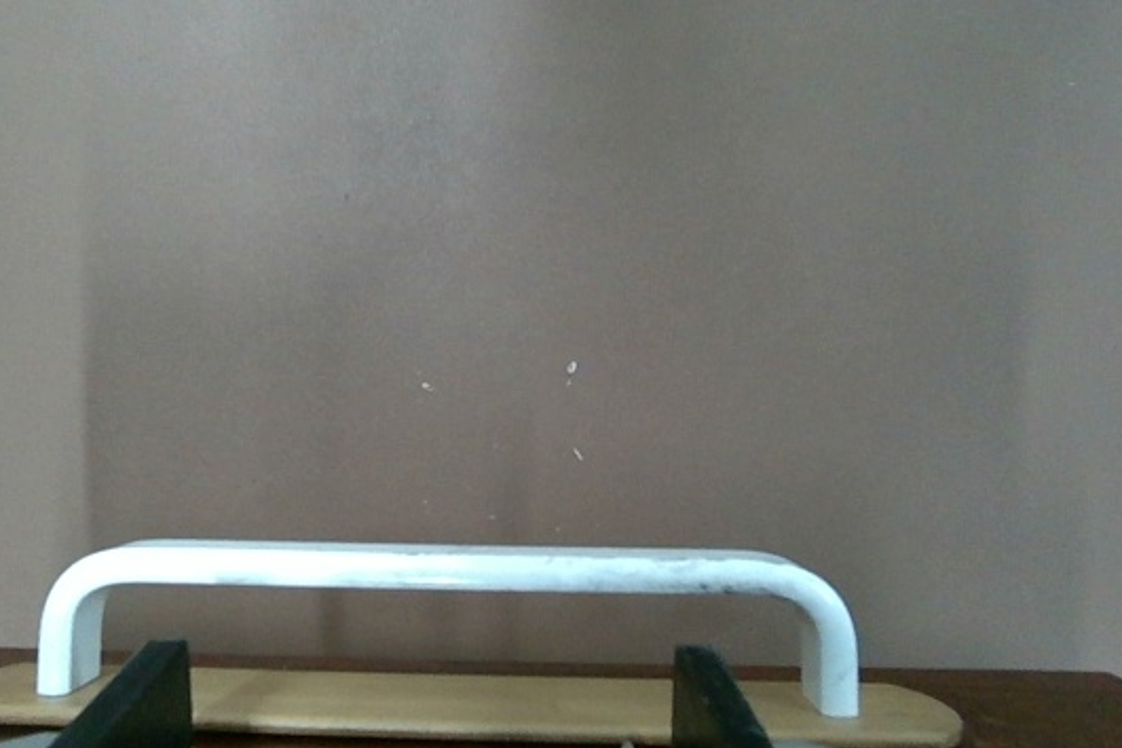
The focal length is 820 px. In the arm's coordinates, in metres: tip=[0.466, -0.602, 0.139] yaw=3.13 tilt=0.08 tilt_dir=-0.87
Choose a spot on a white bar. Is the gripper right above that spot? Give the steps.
White bar: pixel (155, 561)
Going straight down, the gripper lands at: (479, 530)
Gap right in the picture: about -0.062 m
Gap up in the picture: about 0.023 m (as if seen from straight overhead; perspective puts the point's pixel below the landing spot)
Picture right, in the arm's axes = (cos(yaw), sin(yaw)) = (cos(3.13), sin(3.13)) = (-1.000, 0.012)
Picture up, in the arm's axes = (-sin(yaw), cos(yaw)) = (-0.012, -1.000)
Move = gap right * picture right + gap up * picture up = -0.062 * (-1.000, 0.012) + 0.023 * (-0.012, -1.000) = (0.062, -0.024) m
Target = tip + move = (0.466, -0.602) + (0.062, -0.024) = (0.528, -0.626) m
Distance to move = sqrt(0.062^2 + (-0.024)^2) = 0.066 m
Lined up (within 0.02 m)? 0.066 >= 0.02, so no
